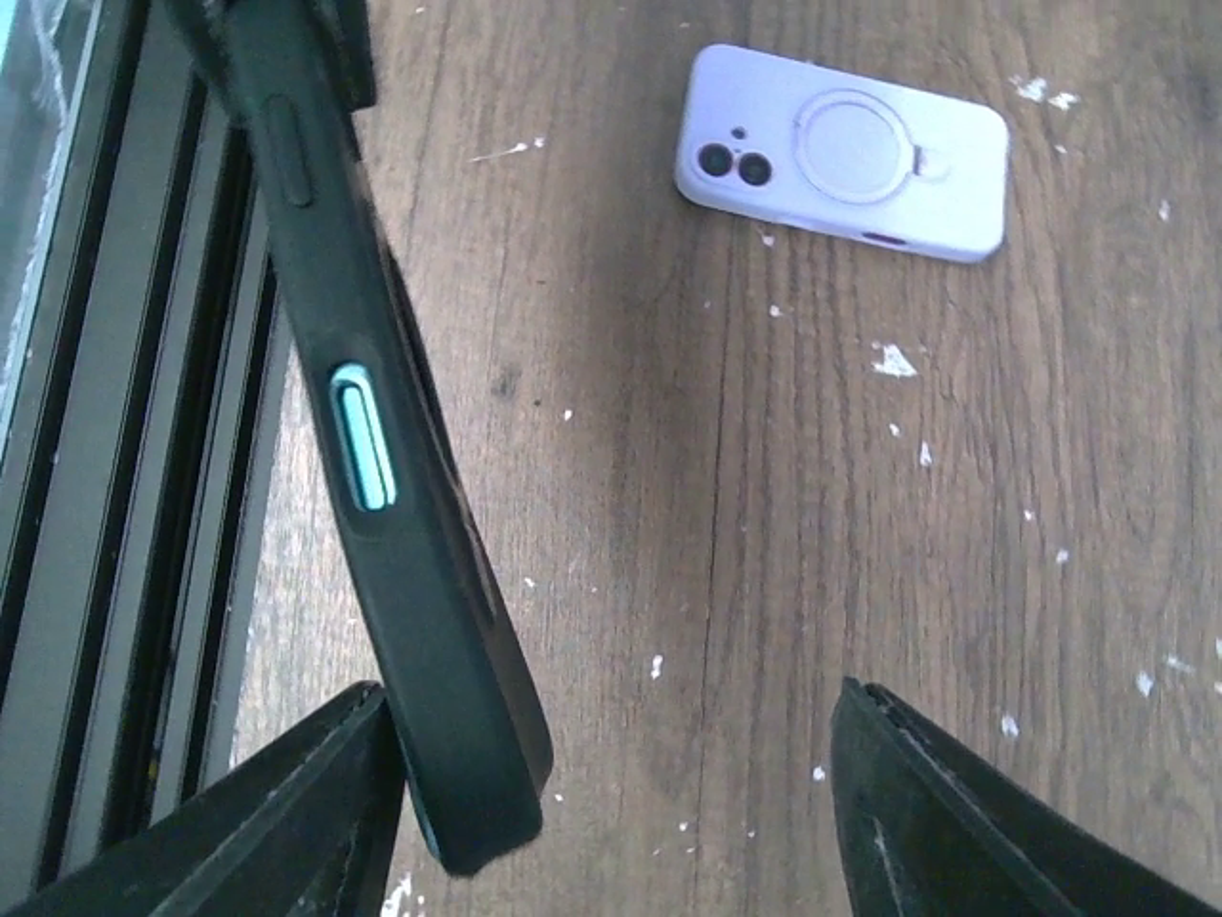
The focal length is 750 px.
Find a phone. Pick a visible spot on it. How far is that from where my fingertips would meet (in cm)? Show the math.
Where the fingertips would meet: at (619, 727), depth ≈ 9.5 cm
Phone: at (799, 144), depth ≈ 32.7 cm
Forward = object depth - fingertip depth = 32.7 - 9.5 = 23.2 cm
Right of the fingertips ≈ 8.3 cm
Down from the fingertips ≈ -17.3 cm
Distance = √(forward² + right² + down²) = √(23.2² + 8.3² + (-17.3)²) = 30.1 cm
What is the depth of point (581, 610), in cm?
29.5
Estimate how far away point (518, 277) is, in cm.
31.4
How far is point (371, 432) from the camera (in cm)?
9.1
